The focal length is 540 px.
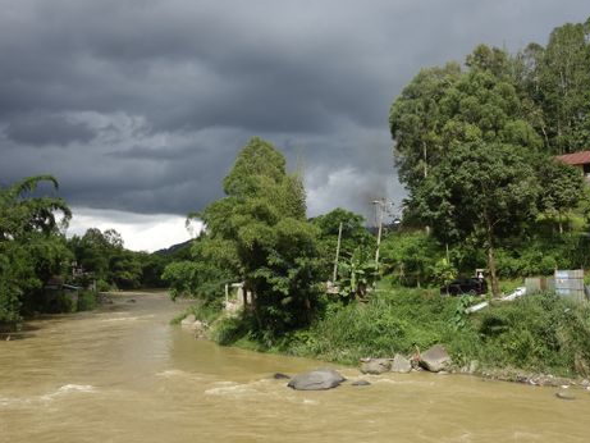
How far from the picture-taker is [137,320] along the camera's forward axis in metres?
49.7

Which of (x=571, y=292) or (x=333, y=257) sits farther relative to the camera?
(x=333, y=257)

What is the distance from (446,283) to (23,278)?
28.1m

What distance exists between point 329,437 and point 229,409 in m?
4.44

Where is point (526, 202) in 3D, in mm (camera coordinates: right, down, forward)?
(13967, -1114, 32092)

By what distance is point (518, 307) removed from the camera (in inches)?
876

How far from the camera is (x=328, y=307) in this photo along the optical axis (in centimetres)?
2879

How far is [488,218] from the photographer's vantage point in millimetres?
31072

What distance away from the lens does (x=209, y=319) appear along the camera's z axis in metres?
40.6

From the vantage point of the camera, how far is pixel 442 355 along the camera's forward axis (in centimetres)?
2272

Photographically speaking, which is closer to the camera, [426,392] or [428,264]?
[426,392]

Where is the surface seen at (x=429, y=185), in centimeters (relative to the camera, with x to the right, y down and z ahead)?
(869, -235, 3466)

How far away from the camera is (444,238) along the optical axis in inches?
1344

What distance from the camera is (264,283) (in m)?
28.8

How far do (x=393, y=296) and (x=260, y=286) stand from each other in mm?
6991

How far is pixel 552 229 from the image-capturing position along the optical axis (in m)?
36.9

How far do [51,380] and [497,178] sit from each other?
24.4m

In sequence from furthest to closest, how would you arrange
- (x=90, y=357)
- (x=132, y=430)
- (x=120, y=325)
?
(x=120, y=325), (x=90, y=357), (x=132, y=430)

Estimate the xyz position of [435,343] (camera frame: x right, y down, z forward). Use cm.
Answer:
(620, 537, 2376)

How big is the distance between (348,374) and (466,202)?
1430 centimetres

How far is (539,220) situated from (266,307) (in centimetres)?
2145

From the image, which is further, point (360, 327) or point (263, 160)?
point (263, 160)

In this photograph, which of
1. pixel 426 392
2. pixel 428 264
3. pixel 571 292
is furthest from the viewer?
pixel 428 264
